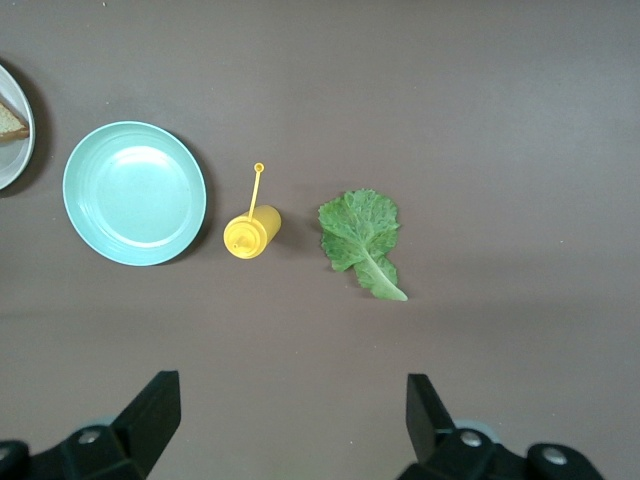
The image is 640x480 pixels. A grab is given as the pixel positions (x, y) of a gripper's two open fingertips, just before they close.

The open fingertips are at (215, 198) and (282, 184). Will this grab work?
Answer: No

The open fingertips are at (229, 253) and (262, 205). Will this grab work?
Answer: Yes

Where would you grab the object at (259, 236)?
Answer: [[230, 210], [269, 257]]

